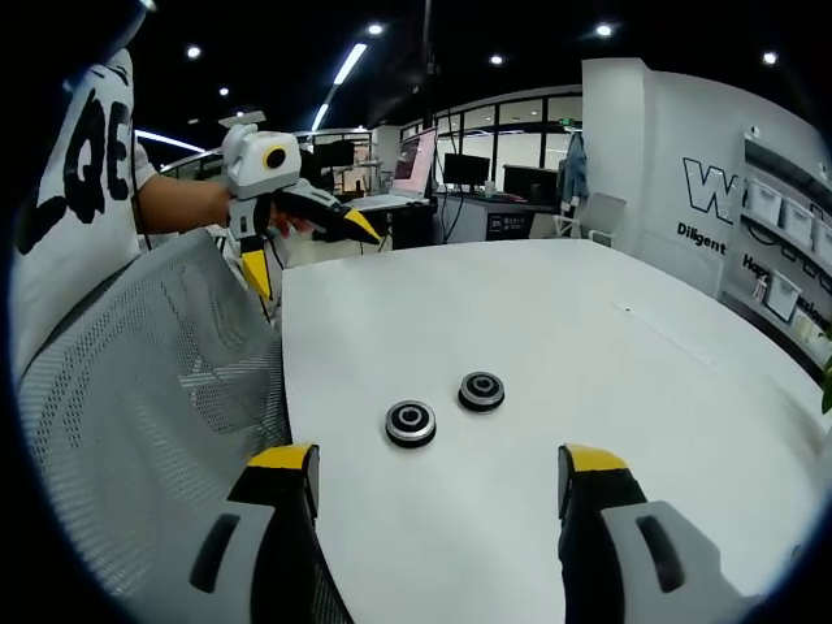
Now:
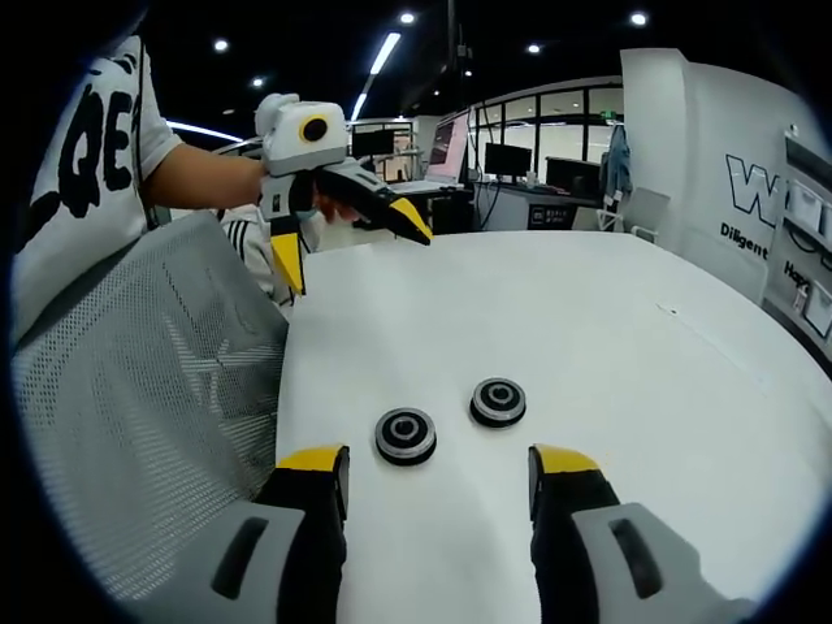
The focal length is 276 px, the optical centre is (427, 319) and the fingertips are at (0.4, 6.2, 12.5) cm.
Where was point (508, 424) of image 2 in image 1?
[492, 408]
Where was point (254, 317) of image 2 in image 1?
[249, 330]
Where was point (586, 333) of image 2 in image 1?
[551, 332]
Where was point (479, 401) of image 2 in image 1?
[466, 390]
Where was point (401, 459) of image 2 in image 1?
[409, 442]
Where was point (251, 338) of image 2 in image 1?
[247, 350]
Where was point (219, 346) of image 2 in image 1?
[221, 358]
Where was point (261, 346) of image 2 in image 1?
[256, 357]
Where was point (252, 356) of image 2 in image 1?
[250, 367]
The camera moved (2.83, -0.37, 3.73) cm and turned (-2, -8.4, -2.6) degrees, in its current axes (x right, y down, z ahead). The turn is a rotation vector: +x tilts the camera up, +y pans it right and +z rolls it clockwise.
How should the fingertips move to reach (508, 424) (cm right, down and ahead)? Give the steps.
Match in image 1: (492, 408)
Lens distortion: too large to triangulate
Estimated depth: about 19.1 cm
Right of the camera: about 6.1 cm
Down from the camera: about 8.0 cm
From the fingertips = (right, down, depth) - fingertips = (6.1, 8.0, 19.1) - (0.4, 6.2, 12.5) = (5.7, 1.8, 6.6) cm
Between the fingers? no
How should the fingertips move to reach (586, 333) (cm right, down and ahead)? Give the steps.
Match in image 1: (551, 332)
Lens distortion: too large to triangulate
Estimated depth: about 30.3 cm
Right of the camera: about 19.9 cm
Down from the camera: about 1.8 cm
From the fingertips = (right, down, depth) - fingertips = (19.9, 1.8, 30.3) - (0.4, 6.2, 12.5) = (19.5, -4.4, 17.8) cm
Between the fingers? no
